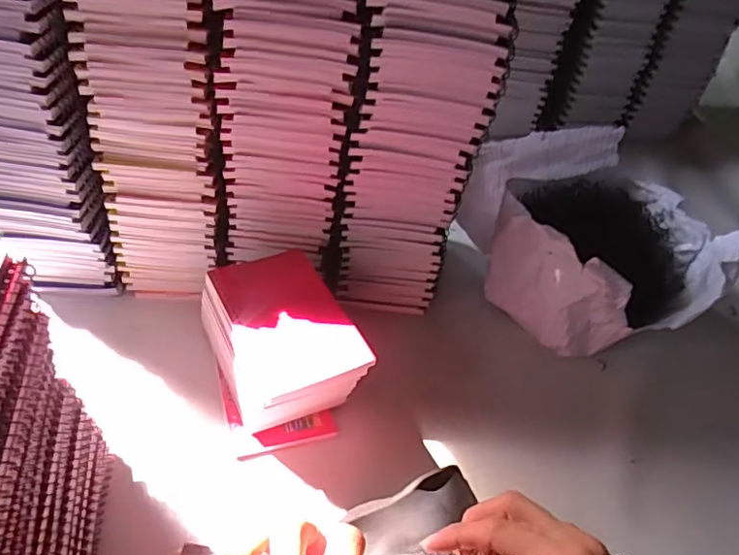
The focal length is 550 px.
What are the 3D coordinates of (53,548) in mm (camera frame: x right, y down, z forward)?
(-165, 142, 274)

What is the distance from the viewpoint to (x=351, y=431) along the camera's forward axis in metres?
0.429

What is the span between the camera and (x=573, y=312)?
0.494 metres

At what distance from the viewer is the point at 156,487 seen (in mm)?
378

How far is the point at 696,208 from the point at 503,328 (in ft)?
1.195

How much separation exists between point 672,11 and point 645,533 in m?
0.631

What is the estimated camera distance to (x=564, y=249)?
0.469 metres

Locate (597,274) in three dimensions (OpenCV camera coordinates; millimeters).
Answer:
(185, -1, 460)

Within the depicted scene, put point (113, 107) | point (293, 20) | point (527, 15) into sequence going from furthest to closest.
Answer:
point (527, 15)
point (113, 107)
point (293, 20)

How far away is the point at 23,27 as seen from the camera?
0.357 metres

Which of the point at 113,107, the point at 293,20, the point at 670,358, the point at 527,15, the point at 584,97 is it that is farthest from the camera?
the point at 584,97

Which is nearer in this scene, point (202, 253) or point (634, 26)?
point (202, 253)

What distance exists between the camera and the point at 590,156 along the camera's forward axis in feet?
1.882

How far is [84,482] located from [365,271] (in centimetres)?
28.1

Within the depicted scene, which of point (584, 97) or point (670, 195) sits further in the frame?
point (584, 97)

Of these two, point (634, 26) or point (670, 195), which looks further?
point (634, 26)

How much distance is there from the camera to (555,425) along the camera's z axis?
45.7 centimetres

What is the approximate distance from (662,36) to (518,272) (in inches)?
17.47

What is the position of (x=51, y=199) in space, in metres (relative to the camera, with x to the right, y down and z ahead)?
(-0.250, -0.060, 0.434)

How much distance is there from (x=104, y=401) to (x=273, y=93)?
263mm

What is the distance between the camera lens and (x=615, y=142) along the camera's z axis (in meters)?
0.568

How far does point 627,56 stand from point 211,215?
2.000 ft

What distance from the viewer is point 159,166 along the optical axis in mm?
431
